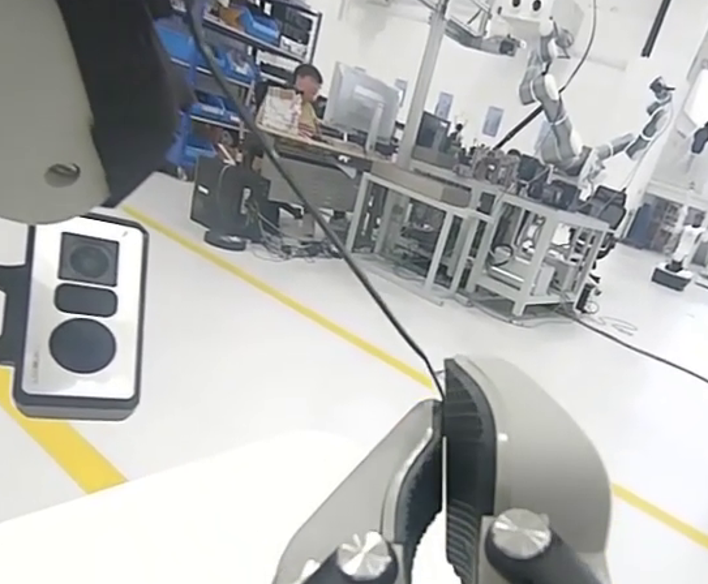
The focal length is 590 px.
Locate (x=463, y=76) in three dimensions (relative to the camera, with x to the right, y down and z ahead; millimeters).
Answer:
(947, -1724, 5078)

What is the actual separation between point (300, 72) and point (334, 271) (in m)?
1.72

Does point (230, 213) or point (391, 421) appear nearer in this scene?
point (391, 421)

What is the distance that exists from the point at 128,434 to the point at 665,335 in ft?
13.96

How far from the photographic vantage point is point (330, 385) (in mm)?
2351

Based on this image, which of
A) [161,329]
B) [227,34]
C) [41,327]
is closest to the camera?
[41,327]

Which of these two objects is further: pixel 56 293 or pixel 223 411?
pixel 223 411

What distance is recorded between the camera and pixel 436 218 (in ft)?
14.45

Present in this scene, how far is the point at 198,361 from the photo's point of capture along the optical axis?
2282 mm

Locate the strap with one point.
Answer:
(374, 292)

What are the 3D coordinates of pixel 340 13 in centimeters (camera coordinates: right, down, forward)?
(-5.0, -255.7, 614.5)

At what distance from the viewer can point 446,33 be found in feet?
15.17

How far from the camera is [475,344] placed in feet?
10.90

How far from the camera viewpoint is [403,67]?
5.52 m

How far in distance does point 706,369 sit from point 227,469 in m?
4.34

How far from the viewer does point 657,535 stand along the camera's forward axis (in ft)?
5.94

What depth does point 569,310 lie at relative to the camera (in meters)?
4.48

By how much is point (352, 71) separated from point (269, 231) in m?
1.30
